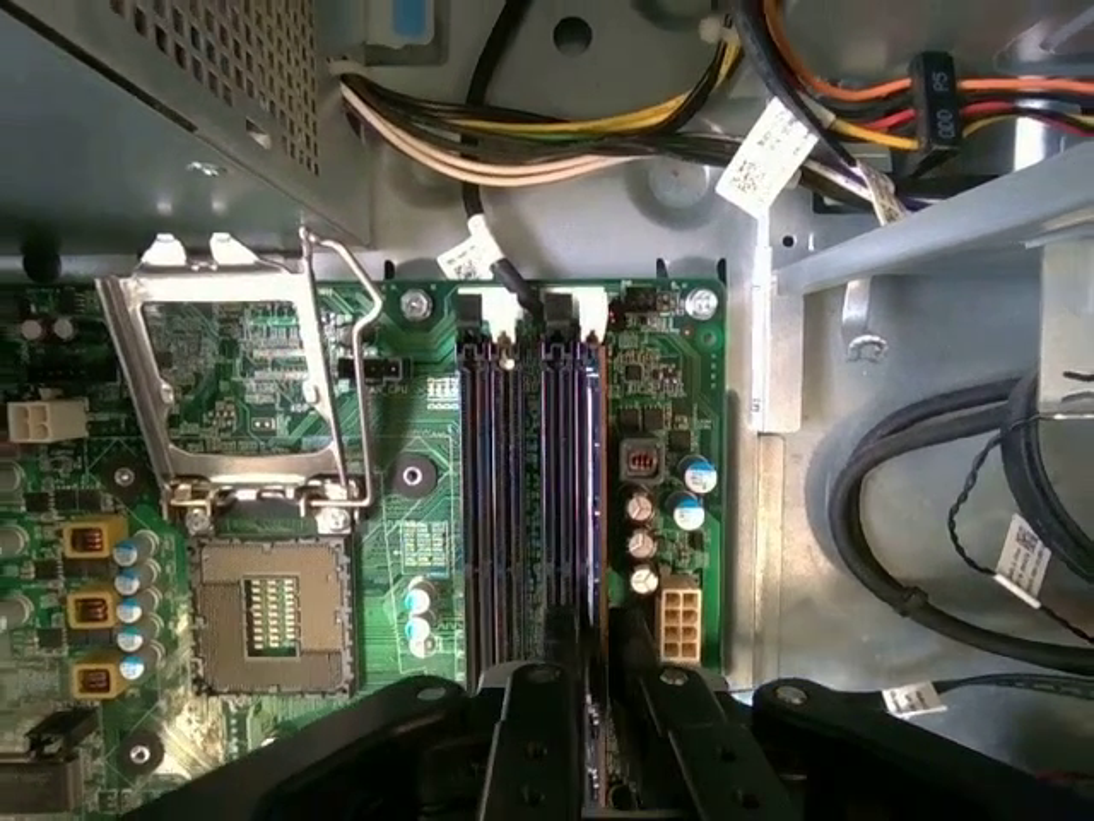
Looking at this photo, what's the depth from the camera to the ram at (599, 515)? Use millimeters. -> Approx. 157 mm
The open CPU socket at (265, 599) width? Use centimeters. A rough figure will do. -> Approx. 4 cm
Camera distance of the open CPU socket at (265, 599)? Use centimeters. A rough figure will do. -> Approx. 18 cm
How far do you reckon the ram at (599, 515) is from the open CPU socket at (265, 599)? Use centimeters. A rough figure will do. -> Approx. 9 cm
